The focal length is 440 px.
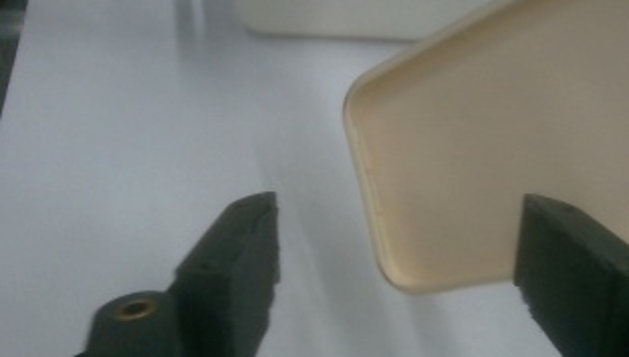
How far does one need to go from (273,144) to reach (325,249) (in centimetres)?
6.9

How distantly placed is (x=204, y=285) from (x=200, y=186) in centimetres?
15.9

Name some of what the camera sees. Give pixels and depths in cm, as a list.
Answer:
- beige phone case (579, 144): 12.5 cm

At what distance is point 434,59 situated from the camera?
0.149 meters

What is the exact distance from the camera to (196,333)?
0.068 m

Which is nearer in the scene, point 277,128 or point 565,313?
point 565,313

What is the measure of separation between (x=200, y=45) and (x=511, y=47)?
201mm

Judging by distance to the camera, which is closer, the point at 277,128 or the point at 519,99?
the point at 519,99

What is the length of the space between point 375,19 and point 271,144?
122 millimetres

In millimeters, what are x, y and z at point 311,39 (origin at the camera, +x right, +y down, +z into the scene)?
(-1, -95, 304)

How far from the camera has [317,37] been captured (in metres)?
0.306

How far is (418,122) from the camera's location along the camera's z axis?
5.97 inches

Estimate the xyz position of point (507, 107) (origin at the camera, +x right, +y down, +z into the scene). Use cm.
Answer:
(6.2, -2.3, 13.6)

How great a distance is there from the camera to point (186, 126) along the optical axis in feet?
0.794

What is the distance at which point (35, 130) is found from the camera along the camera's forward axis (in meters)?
0.226

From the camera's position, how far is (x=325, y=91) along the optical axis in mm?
275

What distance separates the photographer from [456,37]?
144 millimetres

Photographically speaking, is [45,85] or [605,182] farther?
[45,85]
